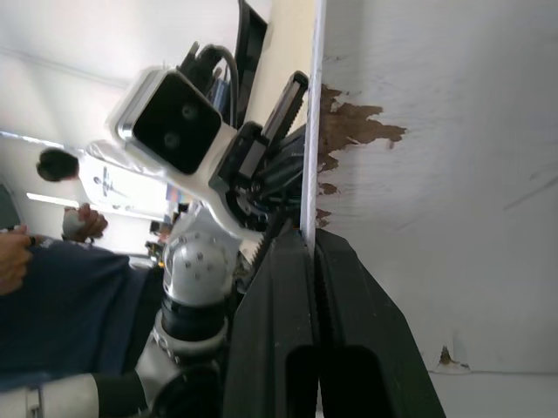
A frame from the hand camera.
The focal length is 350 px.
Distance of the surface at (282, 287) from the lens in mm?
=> Somewhere near 67 mm.
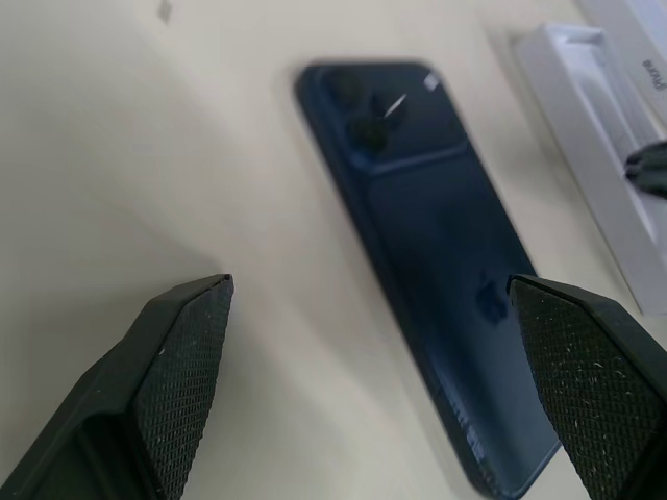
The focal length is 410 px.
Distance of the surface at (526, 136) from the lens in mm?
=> Somewhere near 243 mm.
